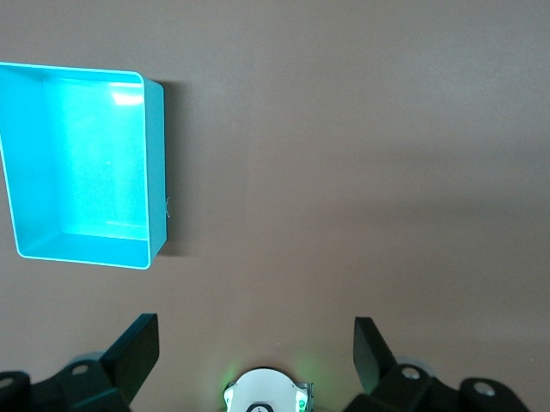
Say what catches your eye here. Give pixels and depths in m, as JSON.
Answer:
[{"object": "teal bin", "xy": [154, 163], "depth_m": 0.568}]

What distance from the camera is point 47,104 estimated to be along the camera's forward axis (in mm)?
603

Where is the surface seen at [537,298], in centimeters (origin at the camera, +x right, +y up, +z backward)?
(51.8, -17.7, -65.8)

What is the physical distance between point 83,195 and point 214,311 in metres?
0.35

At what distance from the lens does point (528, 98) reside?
561mm

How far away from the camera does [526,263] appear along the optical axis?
0.64 meters

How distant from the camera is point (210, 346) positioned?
72.9 centimetres

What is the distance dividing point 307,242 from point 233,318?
0.760 feet

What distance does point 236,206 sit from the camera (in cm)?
63.8

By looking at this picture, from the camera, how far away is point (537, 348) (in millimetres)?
689

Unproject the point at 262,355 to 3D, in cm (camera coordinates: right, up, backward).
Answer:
(-3.3, -32.1, -72.9)

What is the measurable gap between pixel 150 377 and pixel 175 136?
0.55m

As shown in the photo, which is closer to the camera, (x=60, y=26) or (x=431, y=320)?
(x=60, y=26)

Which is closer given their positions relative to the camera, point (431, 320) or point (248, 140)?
point (248, 140)

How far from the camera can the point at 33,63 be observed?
588 millimetres

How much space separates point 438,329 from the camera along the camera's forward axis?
2.257 feet

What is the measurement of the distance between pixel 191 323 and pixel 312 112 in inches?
19.75

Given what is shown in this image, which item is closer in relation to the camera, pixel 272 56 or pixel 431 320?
pixel 272 56
